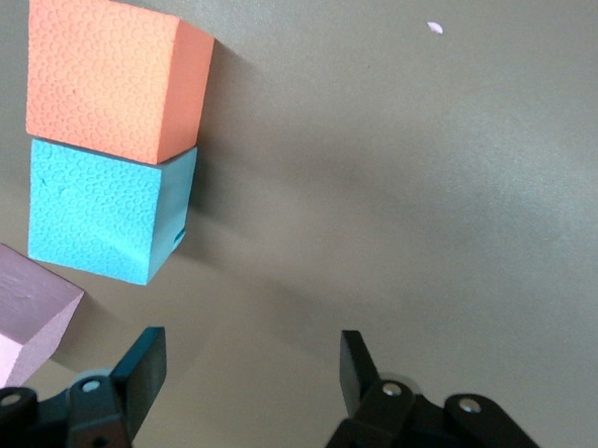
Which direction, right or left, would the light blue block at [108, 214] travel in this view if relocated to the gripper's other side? right
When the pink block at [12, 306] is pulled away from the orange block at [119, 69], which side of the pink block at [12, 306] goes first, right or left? left
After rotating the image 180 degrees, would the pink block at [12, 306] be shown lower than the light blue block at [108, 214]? no
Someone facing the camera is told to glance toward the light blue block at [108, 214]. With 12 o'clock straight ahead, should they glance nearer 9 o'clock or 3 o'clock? 3 o'clock
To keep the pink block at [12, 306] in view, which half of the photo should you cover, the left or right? right
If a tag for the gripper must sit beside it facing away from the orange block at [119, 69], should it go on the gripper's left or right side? right
